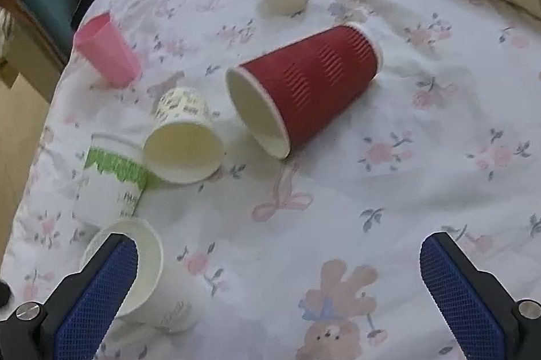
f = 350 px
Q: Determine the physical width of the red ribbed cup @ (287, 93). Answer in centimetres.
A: 7.3 cm
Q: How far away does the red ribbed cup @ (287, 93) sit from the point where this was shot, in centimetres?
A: 26.4 cm
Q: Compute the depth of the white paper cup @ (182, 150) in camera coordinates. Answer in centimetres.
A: 29.9 cm
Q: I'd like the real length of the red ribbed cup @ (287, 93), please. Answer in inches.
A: 5.4 in
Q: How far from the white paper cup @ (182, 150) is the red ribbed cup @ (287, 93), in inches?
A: 4.2 in
